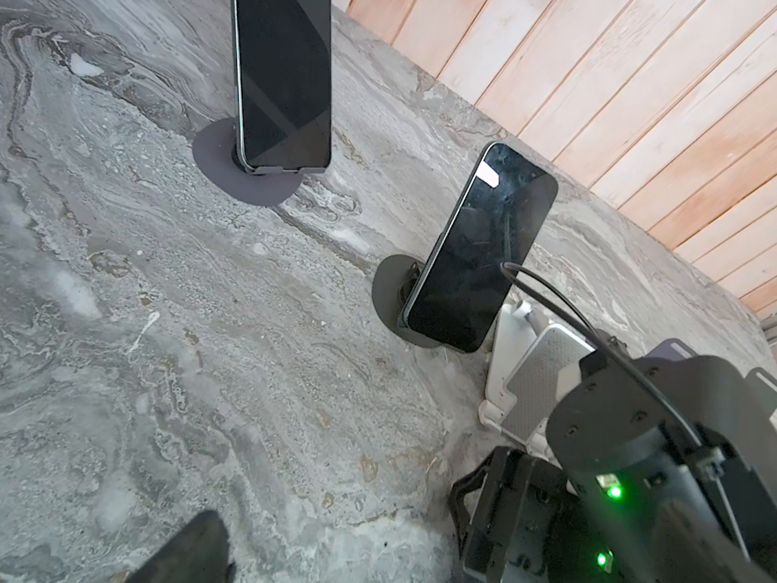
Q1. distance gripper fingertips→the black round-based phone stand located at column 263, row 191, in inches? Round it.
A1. About 13 in.

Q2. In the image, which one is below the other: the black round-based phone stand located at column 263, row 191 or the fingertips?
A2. The fingertips.

